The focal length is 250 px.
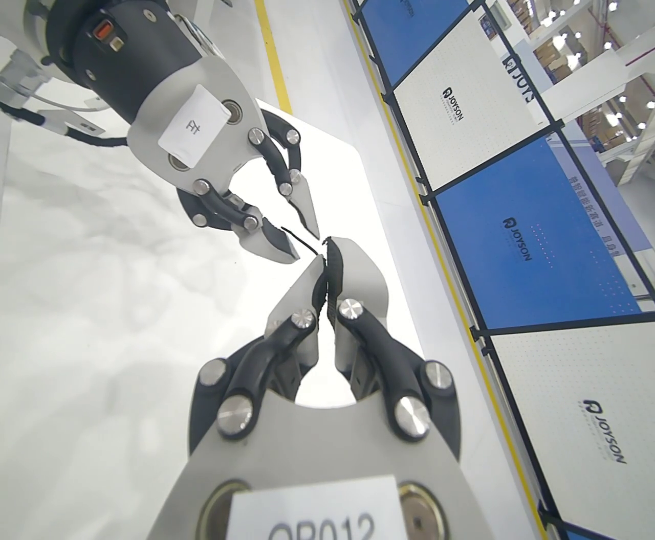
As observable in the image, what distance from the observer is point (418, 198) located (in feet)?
7.62

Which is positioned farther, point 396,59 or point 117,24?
point 396,59

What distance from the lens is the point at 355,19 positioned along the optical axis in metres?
2.91

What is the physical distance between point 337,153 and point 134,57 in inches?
19.97

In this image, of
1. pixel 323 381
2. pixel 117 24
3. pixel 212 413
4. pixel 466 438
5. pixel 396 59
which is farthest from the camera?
pixel 396 59

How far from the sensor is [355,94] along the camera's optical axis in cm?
222.4

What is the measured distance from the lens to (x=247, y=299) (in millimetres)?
308

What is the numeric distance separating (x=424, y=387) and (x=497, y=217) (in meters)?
2.43

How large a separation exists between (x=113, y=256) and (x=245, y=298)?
0.14 m

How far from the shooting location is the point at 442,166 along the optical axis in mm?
2341

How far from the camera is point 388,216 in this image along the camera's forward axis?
1.89 meters

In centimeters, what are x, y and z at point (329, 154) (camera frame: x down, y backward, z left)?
(-24.5, -54.7, 0.2)

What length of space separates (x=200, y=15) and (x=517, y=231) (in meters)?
2.45

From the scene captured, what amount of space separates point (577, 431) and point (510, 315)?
831mm

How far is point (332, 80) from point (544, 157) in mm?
1838

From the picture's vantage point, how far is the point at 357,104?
85.74 inches

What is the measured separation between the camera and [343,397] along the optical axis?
1.153ft

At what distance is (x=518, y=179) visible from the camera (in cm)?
189.9

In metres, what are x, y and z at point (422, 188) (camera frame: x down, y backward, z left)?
(-0.736, -2.467, -0.983)

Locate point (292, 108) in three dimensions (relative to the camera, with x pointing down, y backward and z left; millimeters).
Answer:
(-1035, -1582, 265)

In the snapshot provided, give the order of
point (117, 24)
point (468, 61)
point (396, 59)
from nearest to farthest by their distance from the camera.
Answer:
point (117, 24), point (468, 61), point (396, 59)

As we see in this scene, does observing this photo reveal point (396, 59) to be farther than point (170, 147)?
Yes

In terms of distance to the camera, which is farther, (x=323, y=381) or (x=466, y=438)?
(x=466, y=438)
